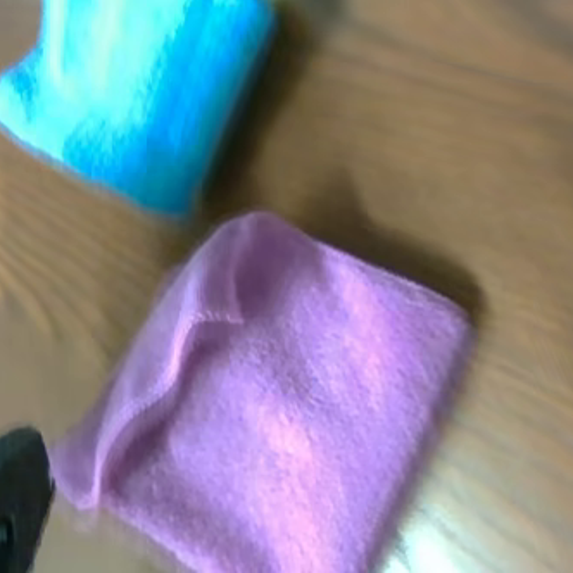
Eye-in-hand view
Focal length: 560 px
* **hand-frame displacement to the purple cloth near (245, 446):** Left by 25 mm, down by 89 mm, forward by 100 mm.
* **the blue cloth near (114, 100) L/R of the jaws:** Left.
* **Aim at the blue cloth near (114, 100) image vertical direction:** Up.
